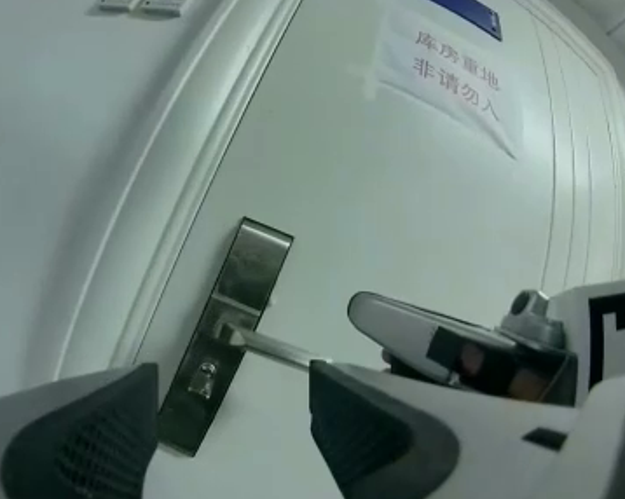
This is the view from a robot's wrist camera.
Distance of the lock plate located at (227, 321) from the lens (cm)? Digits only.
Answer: 29.6
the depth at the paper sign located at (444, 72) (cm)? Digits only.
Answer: 40.9
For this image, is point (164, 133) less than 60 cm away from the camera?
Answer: Yes.
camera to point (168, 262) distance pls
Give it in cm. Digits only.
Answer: 29.2
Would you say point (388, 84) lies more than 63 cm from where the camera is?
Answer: No.
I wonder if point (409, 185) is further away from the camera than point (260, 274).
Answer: Yes.
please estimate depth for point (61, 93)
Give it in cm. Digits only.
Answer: 25.9
